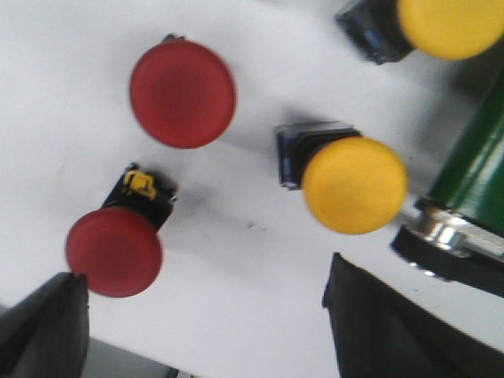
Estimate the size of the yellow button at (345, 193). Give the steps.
True size: about 3.7 cm
Edge pixels: (319, 220), (390, 149)
Apparent size = sqrt((390 - 319)^2 + (220 - 149)^2) = 100 px
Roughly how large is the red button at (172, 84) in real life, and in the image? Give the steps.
True size: about 3.8 cm
Edge pixels: (143, 55), (222, 133)
Apparent size = sqrt((222 - 143)^2 + (133 - 55)^2) = 111 px
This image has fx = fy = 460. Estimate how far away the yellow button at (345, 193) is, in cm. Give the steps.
Depth = focal length * true size / apparent size = 460 * 3.7 / 100 = 17.0 cm
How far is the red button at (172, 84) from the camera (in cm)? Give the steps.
Depth = focal length * true size / apparent size = 460 * 3.8 / 111 = 15.7 cm
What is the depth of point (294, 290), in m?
0.266
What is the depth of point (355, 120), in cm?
23.7
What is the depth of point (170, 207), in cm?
22.1
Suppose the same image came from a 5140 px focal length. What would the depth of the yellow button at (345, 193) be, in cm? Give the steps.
Depth = focal length * true size / apparent size = 5140 * 3.7 / 100 = 190.2 cm
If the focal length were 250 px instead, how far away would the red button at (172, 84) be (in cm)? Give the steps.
Depth = focal length * true size / apparent size = 250 * 3.8 / 111 = 8.6 cm
